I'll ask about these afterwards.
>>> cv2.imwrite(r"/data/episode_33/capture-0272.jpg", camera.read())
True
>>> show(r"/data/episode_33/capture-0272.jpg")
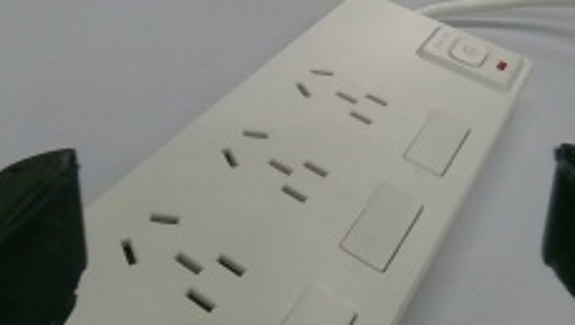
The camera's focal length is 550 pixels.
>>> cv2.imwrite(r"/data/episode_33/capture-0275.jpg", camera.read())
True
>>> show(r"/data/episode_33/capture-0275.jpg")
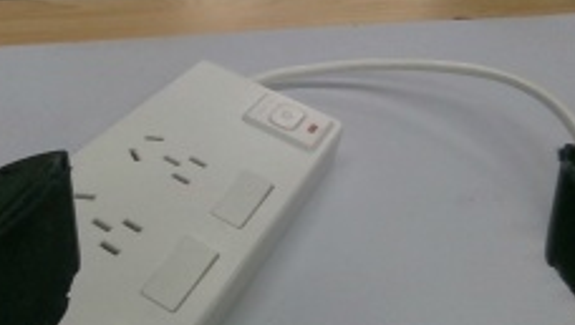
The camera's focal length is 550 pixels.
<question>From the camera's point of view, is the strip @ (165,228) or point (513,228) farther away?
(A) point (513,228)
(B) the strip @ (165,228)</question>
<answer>(A)</answer>
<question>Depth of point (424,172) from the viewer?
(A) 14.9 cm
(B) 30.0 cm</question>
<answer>(B)</answer>
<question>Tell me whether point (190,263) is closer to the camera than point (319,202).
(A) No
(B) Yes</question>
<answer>(B)</answer>
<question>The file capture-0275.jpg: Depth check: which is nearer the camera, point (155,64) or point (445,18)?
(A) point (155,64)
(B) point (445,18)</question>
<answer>(A)</answer>
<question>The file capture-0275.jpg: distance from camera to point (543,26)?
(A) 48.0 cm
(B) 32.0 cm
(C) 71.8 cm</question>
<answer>(A)</answer>
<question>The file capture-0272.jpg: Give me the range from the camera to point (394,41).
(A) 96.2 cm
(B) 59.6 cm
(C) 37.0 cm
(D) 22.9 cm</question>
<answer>(D)</answer>
